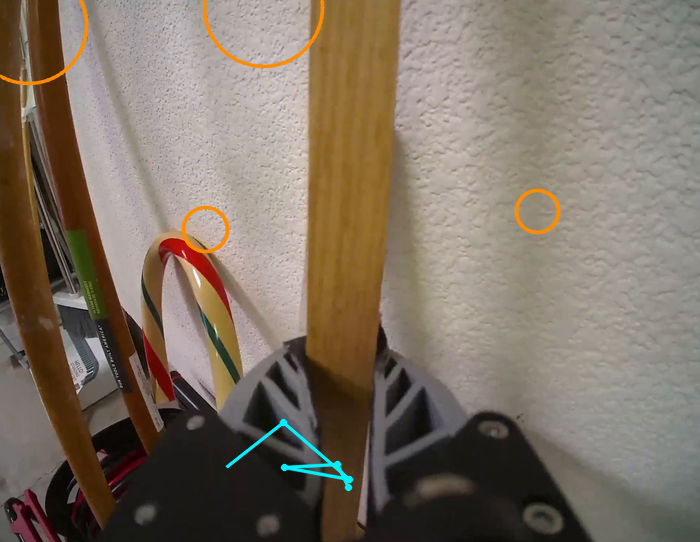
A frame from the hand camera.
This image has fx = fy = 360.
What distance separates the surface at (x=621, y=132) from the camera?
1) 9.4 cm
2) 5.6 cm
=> 1
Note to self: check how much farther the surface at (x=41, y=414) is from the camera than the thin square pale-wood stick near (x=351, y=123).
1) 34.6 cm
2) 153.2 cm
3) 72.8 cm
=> 3
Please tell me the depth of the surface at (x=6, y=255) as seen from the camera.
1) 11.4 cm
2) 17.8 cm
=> 2
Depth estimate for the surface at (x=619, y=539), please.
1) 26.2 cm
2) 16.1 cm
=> 2
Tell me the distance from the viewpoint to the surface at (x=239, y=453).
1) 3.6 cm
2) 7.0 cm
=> 2
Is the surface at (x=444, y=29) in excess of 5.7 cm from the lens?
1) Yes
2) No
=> 1
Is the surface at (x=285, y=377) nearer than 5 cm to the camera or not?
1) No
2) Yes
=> 1
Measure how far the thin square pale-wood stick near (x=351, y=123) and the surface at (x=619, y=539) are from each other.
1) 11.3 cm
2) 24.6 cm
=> 2
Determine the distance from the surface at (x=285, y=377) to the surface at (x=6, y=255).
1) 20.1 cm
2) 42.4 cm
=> 1
